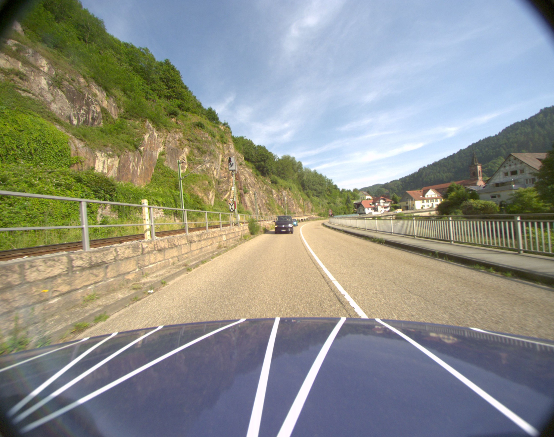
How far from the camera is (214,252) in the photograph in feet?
32.6

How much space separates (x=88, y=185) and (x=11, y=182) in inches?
125

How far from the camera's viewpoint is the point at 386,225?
13812 millimetres

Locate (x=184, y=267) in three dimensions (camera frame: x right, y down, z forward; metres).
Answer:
(-3.31, 1.64, 6.87)

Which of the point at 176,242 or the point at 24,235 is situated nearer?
the point at 176,242

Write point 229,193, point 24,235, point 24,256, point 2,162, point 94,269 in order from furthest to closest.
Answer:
point 229,193 > point 2,162 > point 24,235 > point 24,256 > point 94,269

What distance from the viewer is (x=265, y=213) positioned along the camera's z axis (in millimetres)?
60830

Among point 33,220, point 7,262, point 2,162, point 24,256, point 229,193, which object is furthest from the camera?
point 229,193

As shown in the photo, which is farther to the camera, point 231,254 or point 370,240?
point 370,240

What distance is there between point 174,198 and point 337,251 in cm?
1876

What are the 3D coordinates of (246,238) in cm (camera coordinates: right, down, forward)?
(-233, 131, 1435)

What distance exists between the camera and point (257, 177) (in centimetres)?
7298

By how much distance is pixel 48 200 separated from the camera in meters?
10.7

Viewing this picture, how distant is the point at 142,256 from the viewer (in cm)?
510

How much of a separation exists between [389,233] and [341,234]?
5404 mm

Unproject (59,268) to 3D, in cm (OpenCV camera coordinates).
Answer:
(-368, 81, 327)

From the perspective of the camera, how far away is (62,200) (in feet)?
37.4

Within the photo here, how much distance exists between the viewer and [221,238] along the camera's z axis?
36.4ft

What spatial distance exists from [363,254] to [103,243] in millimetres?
12060

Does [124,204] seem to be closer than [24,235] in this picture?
No

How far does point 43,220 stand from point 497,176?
79880 millimetres

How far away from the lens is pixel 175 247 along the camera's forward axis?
664cm

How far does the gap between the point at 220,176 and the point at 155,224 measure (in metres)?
29.9
